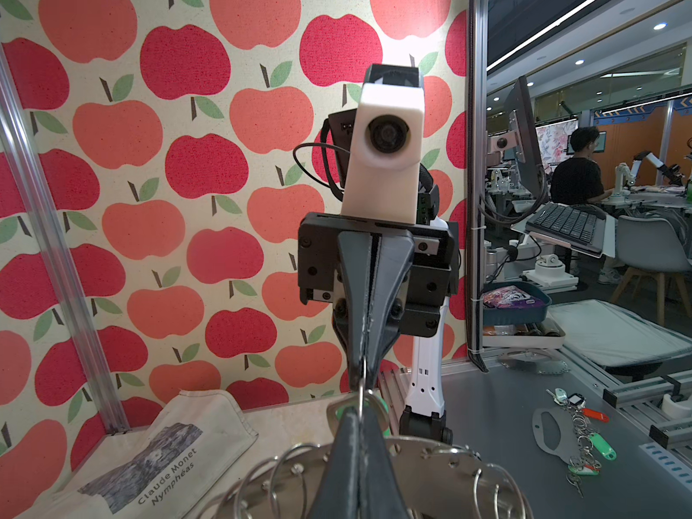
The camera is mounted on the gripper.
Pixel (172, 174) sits 69.7 cm from the camera.
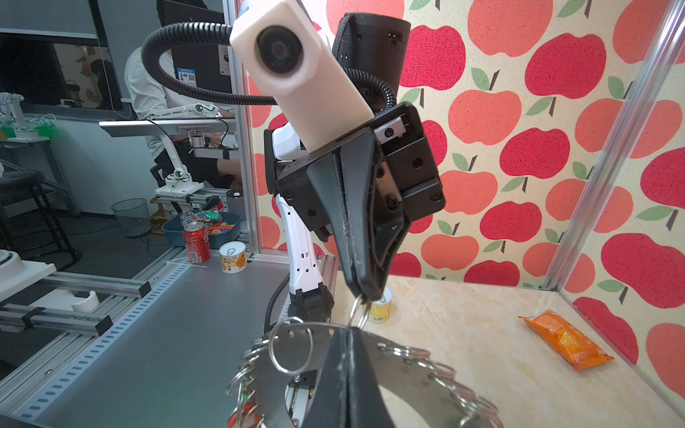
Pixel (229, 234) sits 86.0 cm from the camera.
